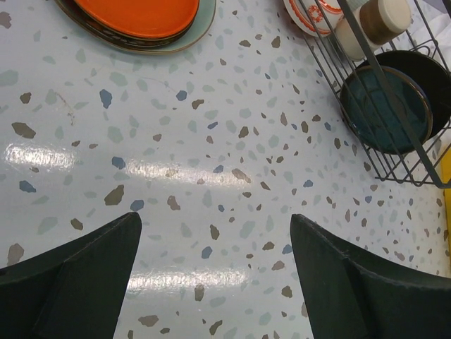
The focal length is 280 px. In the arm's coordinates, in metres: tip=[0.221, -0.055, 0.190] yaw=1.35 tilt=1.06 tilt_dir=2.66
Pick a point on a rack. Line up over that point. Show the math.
Rack: pixel (423, 162)
Where the gripper would land: (153, 216)
Offset right in the picture ≈ 0.328 m
Offset up in the picture ≈ 0.069 m
Picture right, in the arm's axes = (cos(yaw), sin(yaw)) = (cos(1.35), sin(1.35)) = (0.219, 0.976)
Picture up, in the arm's axes = (-sin(yaw), cos(yaw)) = (-0.976, 0.219)
Move = offset right × picture right + offset up × picture up = 0.328 × (0.219, 0.976) + 0.069 × (-0.976, 0.219) = (0.004, 0.335) m
New position = tip + move = (0.221, -0.055) + (0.004, 0.335) = (0.225, 0.280) m
Distance to move = √(0.004² + 0.335²) = 0.335 m
Lined up before the move (within 0.02 m)? 0.335 ≥ 0.02, so no
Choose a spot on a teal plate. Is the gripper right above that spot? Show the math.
Teal plate: pixel (375, 128)
Where the gripper would land: (153, 216)
Offset right in the picture ≈ 0.310 m
Offset up in the picture ≈ 0.130 m
Picture right, in the arm's axes = (cos(yaw), sin(yaw)) = (cos(1.35), sin(1.35)) = (0.219, 0.976)
Picture up, in the arm's axes = (-sin(yaw), cos(yaw)) = (-0.976, 0.219)
Move = offset right × picture right + offset up × picture up = 0.310 × (0.219, 0.976) + 0.130 × (-0.976, 0.219) = (-0.059, 0.331) m
New position = tip + move = (0.221, -0.055) + (-0.059, 0.331) = (0.162, 0.276) m
Distance to move = √((-0.059)² + 0.331²) = 0.336 m
Lined up (within 0.02 m)? 0.336 ≥ 0.02, so no
